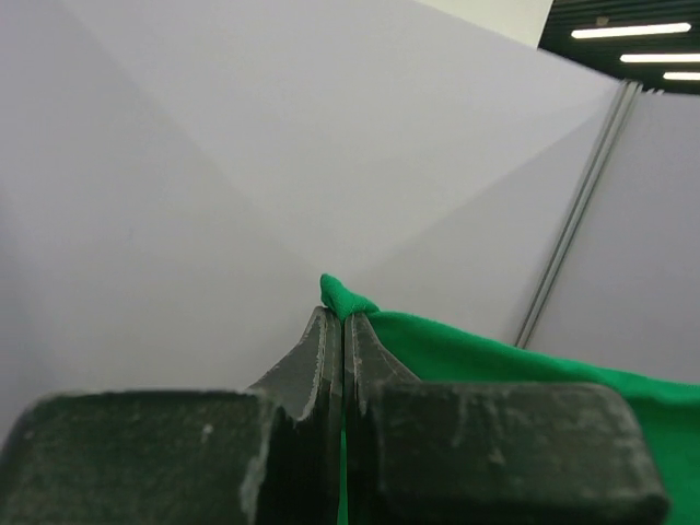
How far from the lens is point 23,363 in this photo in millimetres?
702

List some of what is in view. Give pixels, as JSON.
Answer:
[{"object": "cloth", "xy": [492, 356]}]

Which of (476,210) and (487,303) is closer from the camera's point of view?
(476,210)

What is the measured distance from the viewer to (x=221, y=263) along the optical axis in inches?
29.72

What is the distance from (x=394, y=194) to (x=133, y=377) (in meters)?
0.593

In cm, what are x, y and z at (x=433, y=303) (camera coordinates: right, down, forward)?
(18.7, 8.8, 97.6)

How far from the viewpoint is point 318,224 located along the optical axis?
792mm

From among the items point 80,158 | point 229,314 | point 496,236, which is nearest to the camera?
point 80,158

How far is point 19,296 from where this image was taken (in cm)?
65.8

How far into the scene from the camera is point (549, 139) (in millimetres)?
902

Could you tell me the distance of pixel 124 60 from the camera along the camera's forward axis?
579 mm

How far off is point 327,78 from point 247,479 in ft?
2.398

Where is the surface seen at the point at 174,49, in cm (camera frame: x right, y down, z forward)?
(-24.7, -30.1, 59.5)

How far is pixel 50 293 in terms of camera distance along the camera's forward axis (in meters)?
0.674

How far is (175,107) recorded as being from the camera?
2.062ft

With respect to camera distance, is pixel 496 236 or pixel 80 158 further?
pixel 496 236

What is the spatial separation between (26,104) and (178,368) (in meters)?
0.488

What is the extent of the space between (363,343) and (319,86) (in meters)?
0.662
